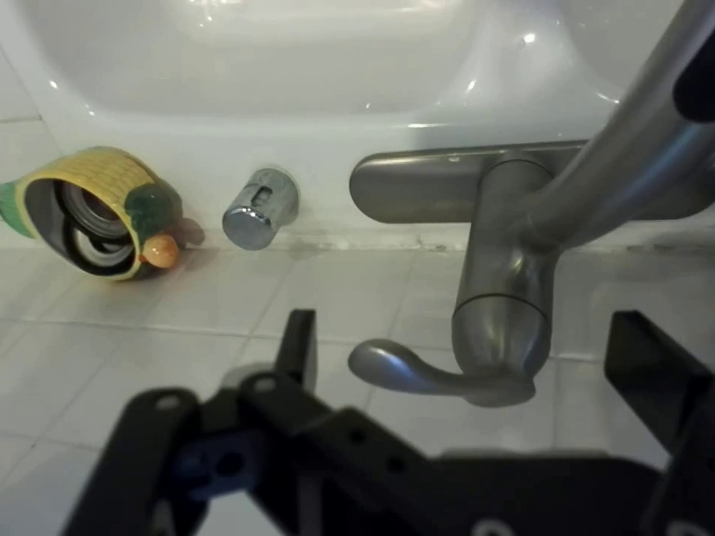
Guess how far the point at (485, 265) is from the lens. 29.2cm
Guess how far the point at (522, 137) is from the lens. 37.9cm
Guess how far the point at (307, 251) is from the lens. 48.8cm
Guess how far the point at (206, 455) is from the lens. 11.1cm
